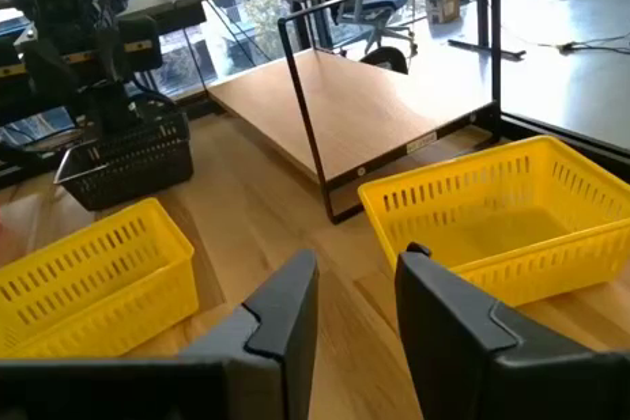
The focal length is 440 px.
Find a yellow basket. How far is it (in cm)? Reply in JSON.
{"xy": [528, 220], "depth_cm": 34.3}
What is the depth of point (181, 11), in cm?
104.7
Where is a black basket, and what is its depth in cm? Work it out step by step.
Position in the image: (120, 167)
Edge pixels: (65, 186), (188, 144)
Apparent span = √((188 − 65)² + (186 − 144)²) = 130 px
Real span ≈ 14.2 cm
Distance = focal length × real span / apparent span = 440 × 14.2 / 130 = 48.1 cm
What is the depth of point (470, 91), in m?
0.47
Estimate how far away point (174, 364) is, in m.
0.03
